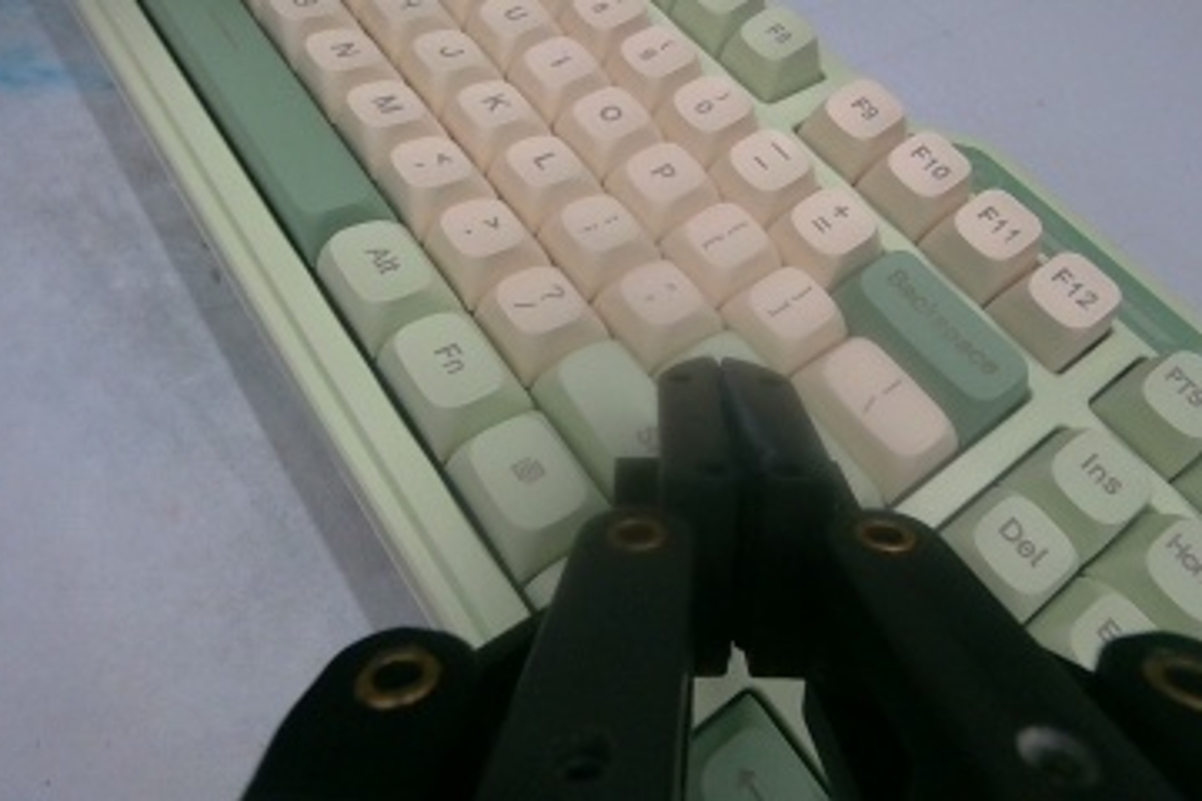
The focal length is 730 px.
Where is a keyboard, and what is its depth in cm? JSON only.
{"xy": [535, 198], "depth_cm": 13.7}
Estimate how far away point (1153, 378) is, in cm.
12.6
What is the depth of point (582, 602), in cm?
6.3
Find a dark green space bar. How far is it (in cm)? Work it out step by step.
Location: (308, 175)
Opposite edges: (228, 135), (301, 89)
Apparent size = sqrt((301 - 228)**2 + (135 - 89)**2) = 86 px
Real size ~ 1.7 cm
Distance = focal length * real size / apparent size = 730 * 1.7 / 86 = 14.4 cm
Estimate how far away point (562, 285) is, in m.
0.126
